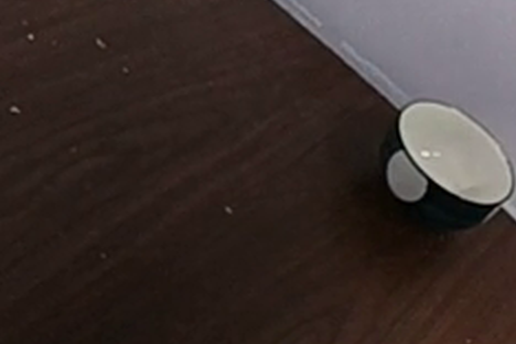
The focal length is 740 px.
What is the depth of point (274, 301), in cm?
50.3
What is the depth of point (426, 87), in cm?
74.5
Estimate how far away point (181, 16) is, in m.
0.646
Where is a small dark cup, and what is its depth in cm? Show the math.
Position in the image: (446, 168)
Edge pixels: (398, 121), (490, 213)
Apparent size = sqrt((490 - 398)^2 + (213 - 121)^2) = 130 px
Physical size ≈ 10.3 cm
Distance from the camera = focal length * physical size / apparent size = 740 * 10.3 / 130 = 58.6 cm
